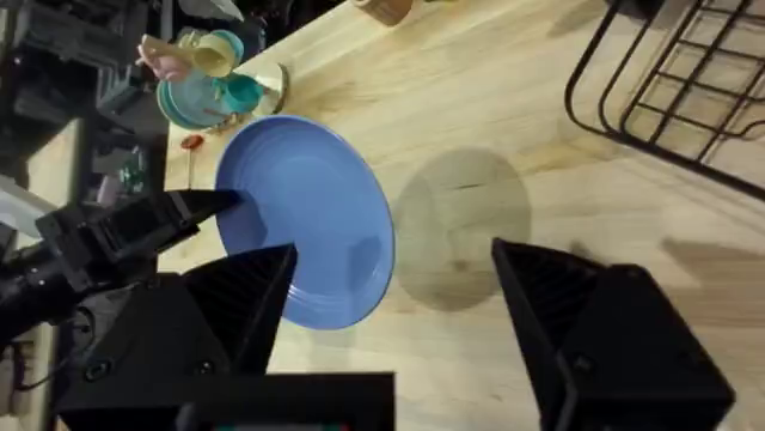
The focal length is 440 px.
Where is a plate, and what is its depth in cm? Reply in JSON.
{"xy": [314, 205], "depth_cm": 35.0}
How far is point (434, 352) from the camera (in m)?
0.47
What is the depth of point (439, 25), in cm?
52.9
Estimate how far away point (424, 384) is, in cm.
47.5
